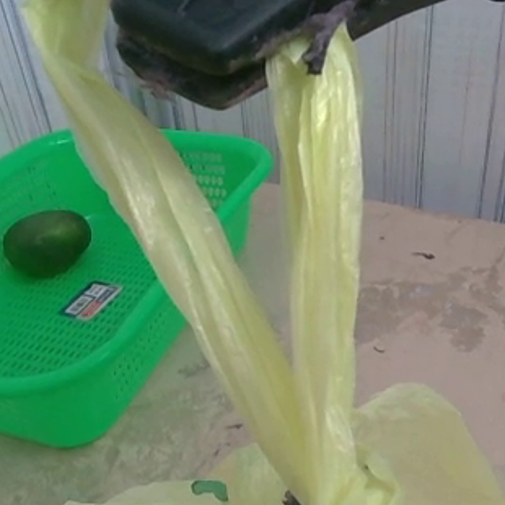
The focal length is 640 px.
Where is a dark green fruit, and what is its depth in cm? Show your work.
Position in the image: (46, 241)
Edge pixels: (8, 260), (88, 225)
Size in the image = sqrt((88 - 8)^2 + (260 - 225)^2) = 87 px
Real size: about 8.0 cm
Distance from the camera = focal length * real size / size in the image = 640 * 8.0 / 87 = 58.9 cm
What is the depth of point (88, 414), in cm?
42.3
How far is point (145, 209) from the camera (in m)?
0.087
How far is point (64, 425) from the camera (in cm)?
41.8
